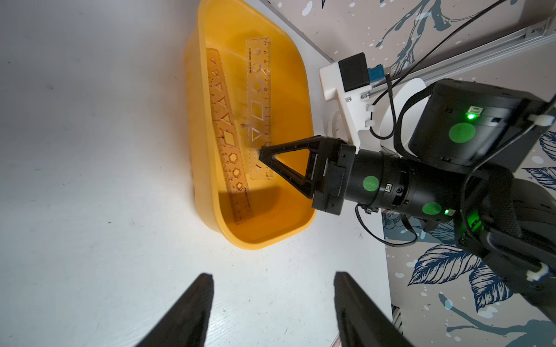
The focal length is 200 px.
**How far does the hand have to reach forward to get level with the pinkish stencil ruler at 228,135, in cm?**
18.1

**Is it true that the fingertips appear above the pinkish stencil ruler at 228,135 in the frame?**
no

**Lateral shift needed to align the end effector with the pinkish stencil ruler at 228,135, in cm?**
left 6.0

